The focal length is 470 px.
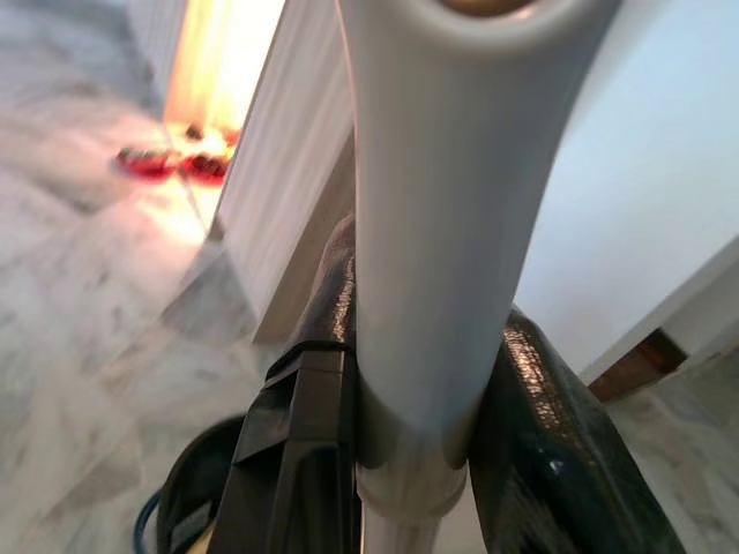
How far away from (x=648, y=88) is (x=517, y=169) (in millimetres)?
1013

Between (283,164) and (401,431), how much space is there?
0.978 m

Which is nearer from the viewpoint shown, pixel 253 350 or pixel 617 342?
pixel 617 342

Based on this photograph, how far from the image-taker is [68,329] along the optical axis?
91.9 cm

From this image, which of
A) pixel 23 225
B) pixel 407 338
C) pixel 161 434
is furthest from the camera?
pixel 23 225

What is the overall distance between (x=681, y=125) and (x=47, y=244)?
4.331 ft

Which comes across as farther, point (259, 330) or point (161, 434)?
point (259, 330)

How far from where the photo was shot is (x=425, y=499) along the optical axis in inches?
3.13

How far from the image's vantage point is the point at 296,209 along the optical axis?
0.949 metres

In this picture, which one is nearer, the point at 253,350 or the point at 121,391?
the point at 121,391

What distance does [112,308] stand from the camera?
0.992 m

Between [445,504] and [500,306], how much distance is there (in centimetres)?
4.1

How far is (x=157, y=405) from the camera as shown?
35.07 inches

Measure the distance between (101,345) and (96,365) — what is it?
0.046 meters

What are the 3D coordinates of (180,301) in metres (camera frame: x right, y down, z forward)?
(-0.452, 0.056, 1.094)

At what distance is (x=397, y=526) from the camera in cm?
8.7

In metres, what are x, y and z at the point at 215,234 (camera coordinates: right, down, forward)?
(-0.439, -0.120, 1.296)

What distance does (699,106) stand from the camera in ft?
2.687

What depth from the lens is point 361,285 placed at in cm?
6.2

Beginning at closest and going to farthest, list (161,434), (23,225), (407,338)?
(407,338), (161,434), (23,225)

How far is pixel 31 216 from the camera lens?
1.078 meters

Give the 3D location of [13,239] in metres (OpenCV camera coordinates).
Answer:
(-0.784, -0.085, 1.010)

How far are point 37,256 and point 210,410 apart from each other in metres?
0.515
